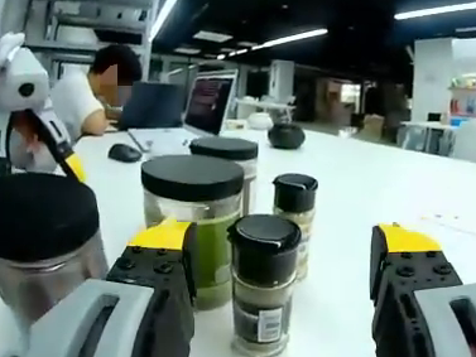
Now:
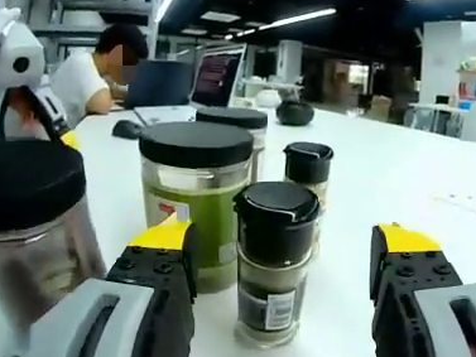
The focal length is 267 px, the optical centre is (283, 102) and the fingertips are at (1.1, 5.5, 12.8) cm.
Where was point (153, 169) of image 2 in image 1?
[154, 201]
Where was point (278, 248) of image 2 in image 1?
[267, 271]
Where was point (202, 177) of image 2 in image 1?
[198, 209]
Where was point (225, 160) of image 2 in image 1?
[218, 194]
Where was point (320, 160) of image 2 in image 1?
[305, 191]
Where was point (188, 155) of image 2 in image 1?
[185, 190]
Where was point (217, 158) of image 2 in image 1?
[211, 192]
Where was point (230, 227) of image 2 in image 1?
[224, 251]
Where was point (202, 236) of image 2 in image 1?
[200, 259]
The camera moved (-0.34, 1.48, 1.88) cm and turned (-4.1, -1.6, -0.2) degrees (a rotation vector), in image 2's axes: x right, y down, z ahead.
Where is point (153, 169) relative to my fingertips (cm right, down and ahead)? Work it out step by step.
Same point in image 1: (154, 201)
Lens distortion: too large to triangulate
Depth ≈ 15.3 cm
Right of the camera ≈ -8.4 cm
Down from the camera ≈ 4.4 cm
From the fingertips = (right, down, depth) - fingertips = (-8.4, 4.4, 15.3) - (1.1, 5.5, 12.8) = (-9.5, -1.1, 2.5) cm
Between the fingers? no
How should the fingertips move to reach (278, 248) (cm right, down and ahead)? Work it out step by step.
Same point in image 1: (267, 271)
Lens distortion: too large to triangulate
Depth ≈ 10.8 cm
Right of the camera ≈ -0.2 cm
Down from the camera ≈ 6.7 cm
From the fingertips = (right, down, depth) - fingertips = (-0.2, 6.7, 10.8) - (1.1, 5.5, 12.8) = (-1.3, 1.2, -2.0) cm
Between the fingers? maybe
